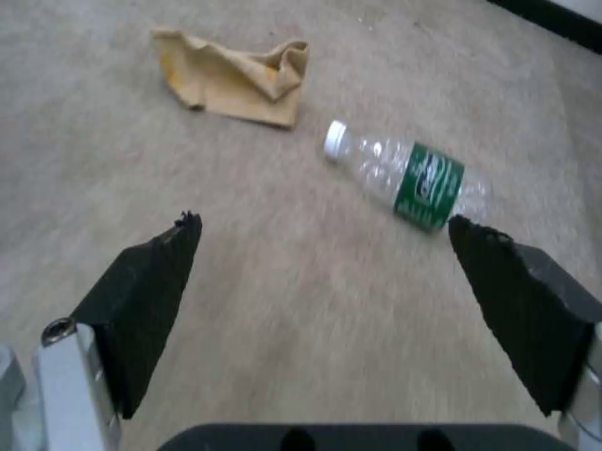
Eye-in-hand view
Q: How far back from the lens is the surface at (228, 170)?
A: About 32.1 cm.
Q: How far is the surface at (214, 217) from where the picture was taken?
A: About 28.6 cm.
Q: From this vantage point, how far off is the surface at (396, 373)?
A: About 24.4 cm.
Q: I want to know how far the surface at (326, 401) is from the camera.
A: About 22.1 cm.
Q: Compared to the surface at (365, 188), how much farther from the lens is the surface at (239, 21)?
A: About 14.8 cm.
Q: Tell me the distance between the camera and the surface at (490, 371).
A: About 26.3 cm.
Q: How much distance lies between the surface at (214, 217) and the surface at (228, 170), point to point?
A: About 5.2 cm.
